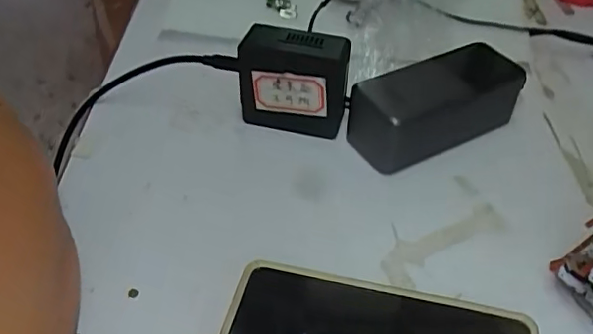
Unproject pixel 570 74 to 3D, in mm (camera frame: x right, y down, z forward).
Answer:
(245, -83, 508)

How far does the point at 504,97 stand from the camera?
0.425 metres

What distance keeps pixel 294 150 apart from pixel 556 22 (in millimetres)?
337

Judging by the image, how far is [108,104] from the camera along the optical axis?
0.468 meters

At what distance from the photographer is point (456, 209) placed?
0.384 meters

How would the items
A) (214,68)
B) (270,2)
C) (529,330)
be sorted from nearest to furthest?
1. (529,330)
2. (214,68)
3. (270,2)

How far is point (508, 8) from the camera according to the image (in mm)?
611

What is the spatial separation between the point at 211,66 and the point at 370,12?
0.696ft

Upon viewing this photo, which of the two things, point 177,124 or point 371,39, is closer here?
point 177,124

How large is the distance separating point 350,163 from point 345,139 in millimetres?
25

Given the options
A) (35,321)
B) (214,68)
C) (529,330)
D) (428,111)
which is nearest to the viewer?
(35,321)

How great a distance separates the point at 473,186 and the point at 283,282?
16.4 centimetres

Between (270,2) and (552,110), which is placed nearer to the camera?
(552,110)

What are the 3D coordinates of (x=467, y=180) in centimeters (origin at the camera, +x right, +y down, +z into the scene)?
(12.3, 1.0, 40.9)

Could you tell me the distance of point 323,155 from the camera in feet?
1.408

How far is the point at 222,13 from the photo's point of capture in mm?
716

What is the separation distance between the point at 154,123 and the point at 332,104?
0.154m

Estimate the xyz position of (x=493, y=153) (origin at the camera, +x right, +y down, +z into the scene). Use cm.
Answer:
(15.0, -1.0, 43.3)

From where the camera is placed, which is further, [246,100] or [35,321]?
[246,100]

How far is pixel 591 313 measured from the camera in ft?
1.075

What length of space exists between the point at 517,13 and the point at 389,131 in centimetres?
32.7

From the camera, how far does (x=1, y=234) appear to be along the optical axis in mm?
288

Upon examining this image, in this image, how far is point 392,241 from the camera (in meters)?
0.363
